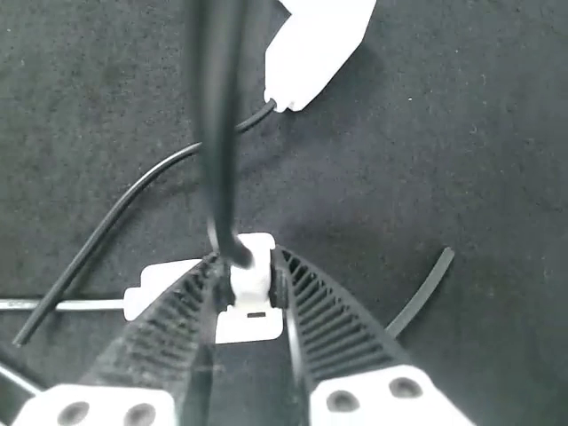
[INFO] front-most of the white two-prong plug at pixel (247, 287), the spot at (438, 77): the white two-prong plug at pixel (247, 287)
[INFO] the spot at (145, 242) camera depth: 15.6 cm
[INFO] distance from camera to the spot at (272, 67): 16.2 cm
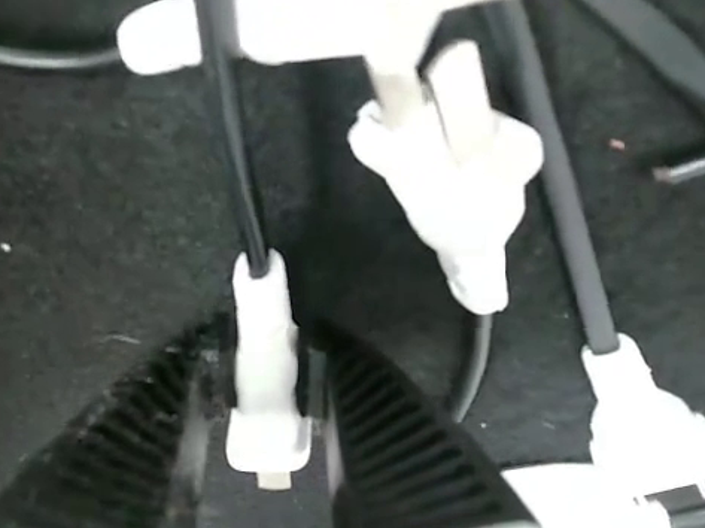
[INFO] front-most of the spot at (114, 519), the spot at (154, 385): the spot at (114, 519)
[INFO] the small white plug at pixel (263, 384) camera depth: 11.9 cm
[INFO] distance from camera to the spot at (142, 460): 9.3 cm
